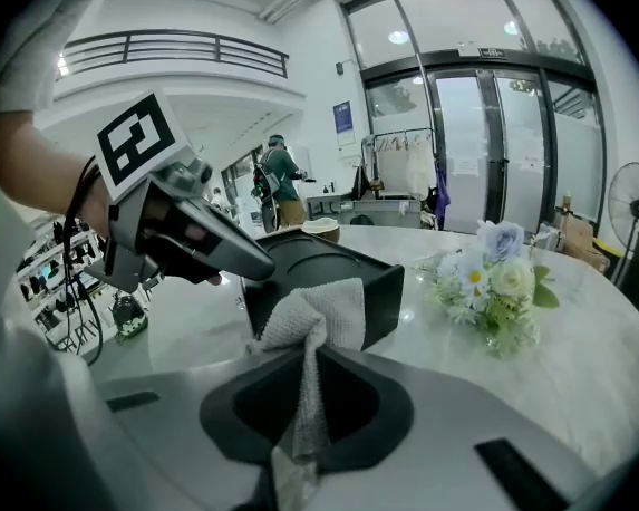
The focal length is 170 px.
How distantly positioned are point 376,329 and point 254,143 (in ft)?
15.677

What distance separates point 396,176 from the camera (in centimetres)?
228.5

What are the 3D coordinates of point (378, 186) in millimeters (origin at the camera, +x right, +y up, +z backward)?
(847, 981, -2261)

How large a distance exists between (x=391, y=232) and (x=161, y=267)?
0.547 m

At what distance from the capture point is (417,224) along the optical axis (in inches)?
71.71

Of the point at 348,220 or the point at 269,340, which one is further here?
the point at 348,220

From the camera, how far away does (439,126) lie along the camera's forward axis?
66.58 inches

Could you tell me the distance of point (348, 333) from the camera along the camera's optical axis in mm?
108

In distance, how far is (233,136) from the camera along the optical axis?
11.289ft

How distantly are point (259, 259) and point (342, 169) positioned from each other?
9.151ft

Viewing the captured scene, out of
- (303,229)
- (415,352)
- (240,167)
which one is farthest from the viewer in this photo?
(240,167)

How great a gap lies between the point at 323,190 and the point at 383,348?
2956 millimetres

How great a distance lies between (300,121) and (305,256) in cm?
344.6

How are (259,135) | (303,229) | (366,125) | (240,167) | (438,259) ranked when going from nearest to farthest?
(438,259) < (303,229) < (366,125) < (259,135) < (240,167)

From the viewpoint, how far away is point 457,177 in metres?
1.830

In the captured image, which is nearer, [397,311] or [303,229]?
[397,311]

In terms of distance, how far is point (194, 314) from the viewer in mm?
243

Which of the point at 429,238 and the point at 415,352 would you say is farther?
the point at 429,238

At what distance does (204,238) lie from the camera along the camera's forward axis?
0.115 metres

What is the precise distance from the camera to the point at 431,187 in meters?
1.754

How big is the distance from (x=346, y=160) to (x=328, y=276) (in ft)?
9.048

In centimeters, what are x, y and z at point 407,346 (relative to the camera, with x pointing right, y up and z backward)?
(9.5, -9.5, -15.4)

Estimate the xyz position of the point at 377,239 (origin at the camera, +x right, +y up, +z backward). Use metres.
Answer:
(0.165, 0.046, -0.465)
